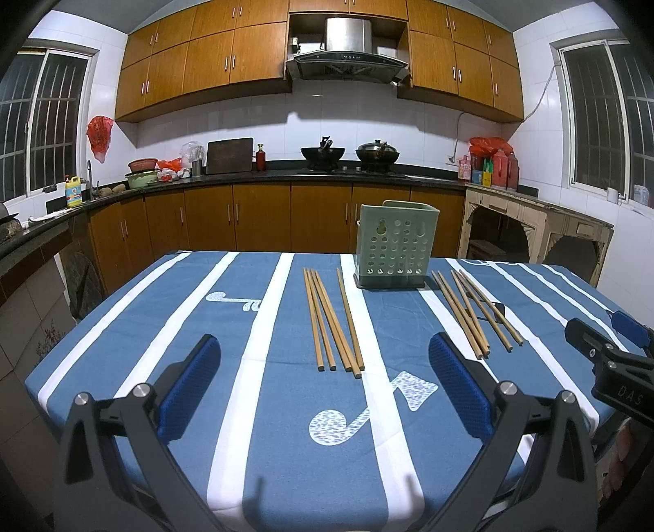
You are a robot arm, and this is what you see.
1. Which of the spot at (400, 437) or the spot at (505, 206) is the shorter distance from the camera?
the spot at (400, 437)
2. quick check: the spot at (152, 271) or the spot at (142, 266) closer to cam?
the spot at (152, 271)
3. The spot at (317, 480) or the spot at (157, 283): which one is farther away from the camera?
the spot at (157, 283)
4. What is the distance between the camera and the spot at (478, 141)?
176.6 cm
